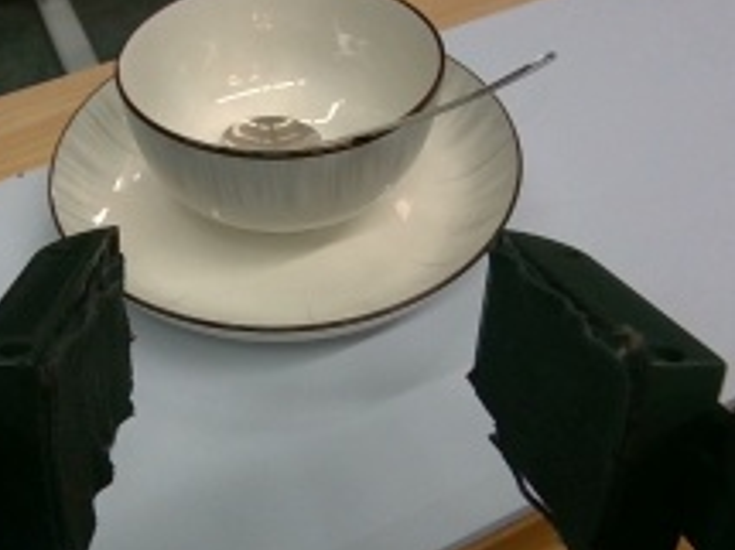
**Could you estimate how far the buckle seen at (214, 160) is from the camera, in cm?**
buckle not found

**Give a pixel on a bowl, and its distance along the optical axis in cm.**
(282, 111), 30.7 centimetres

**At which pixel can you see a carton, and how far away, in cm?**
not in frame

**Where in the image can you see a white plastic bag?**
not found

